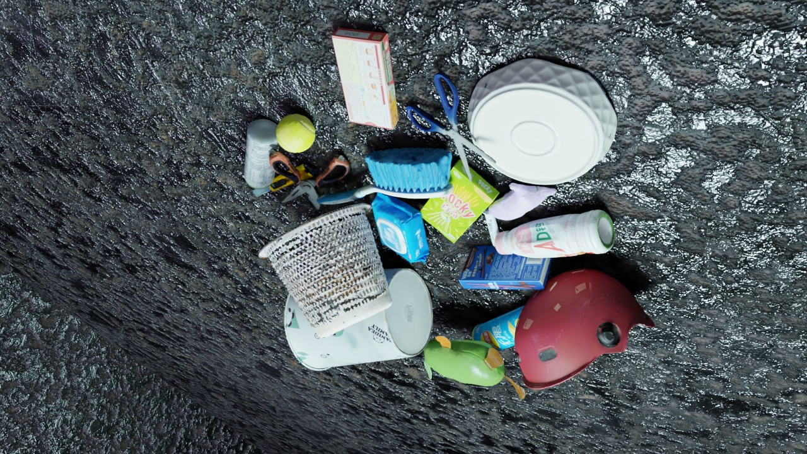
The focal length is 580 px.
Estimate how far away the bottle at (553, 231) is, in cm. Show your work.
Edge pixels: (494, 241), (613, 230)
Physical size across the line of sight ≈ 19.7 cm
Apparent size = sqrt((613 - 494)^2 + (241 - 230)^2) = 120 px
Depth = focal length * physical size / apparent size = 580 * 19.7 / 120 = 95.2 cm
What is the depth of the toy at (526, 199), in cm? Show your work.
Edge pixels: (488, 211), (556, 190)
Physical size across the line of sight ≈ 11.5 cm
Apparent size = sqrt((556 - 488)^2 + (211 - 190)^2) = 71 px
Depth = focal length * physical size / apparent size = 580 * 11.5 / 71 = 93.9 cm
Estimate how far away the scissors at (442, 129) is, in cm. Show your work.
Edge pixels: (434, 75), (494, 166)
Physical size across the line of sight ≈ 15.7 cm
Apparent size = sqrt((494 - 434)^2 + (166 - 75)^2) = 109 px
Depth = focal length * physical size / apparent size = 580 * 15.7 / 109 = 83.5 cm
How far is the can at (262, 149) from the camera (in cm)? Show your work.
Edge pixels: (263, 118), (258, 188)
Physical size across the line of sight ≈ 12.9 cm
Apparent size = sqrt((263 - 258)^2 + (188 - 118)^2) = 70 px
Depth = focal length * physical size / apparent size = 580 * 12.9 / 70 = 106.9 cm
